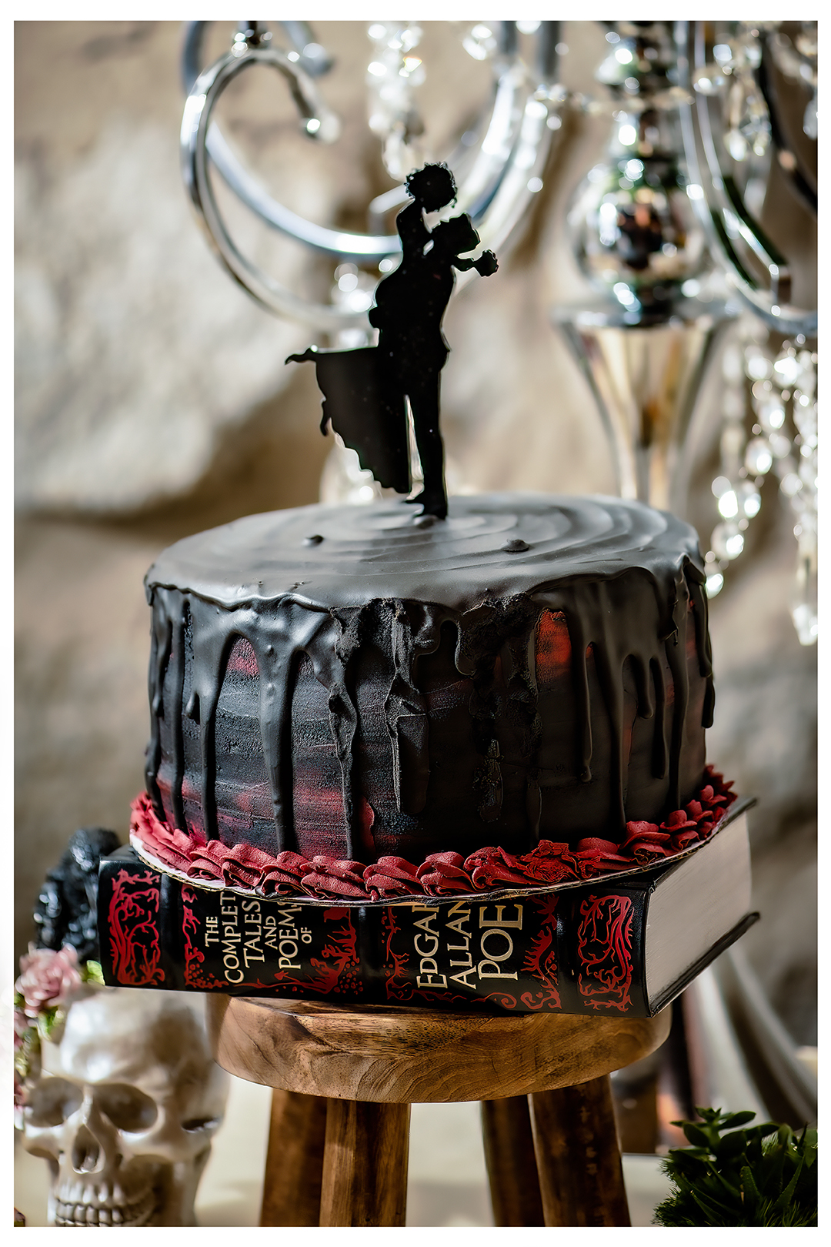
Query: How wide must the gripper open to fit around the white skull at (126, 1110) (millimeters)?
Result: 89 millimeters
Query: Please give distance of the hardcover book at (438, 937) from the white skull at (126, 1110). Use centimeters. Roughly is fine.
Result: 22 centimeters
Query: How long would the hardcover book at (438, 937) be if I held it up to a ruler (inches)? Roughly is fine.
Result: 10 inches
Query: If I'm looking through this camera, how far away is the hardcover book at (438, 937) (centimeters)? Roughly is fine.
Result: 72 centimeters
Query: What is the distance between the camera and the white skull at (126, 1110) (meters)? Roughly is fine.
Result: 0.86 meters
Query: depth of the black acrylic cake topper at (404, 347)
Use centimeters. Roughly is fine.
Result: 77 centimeters
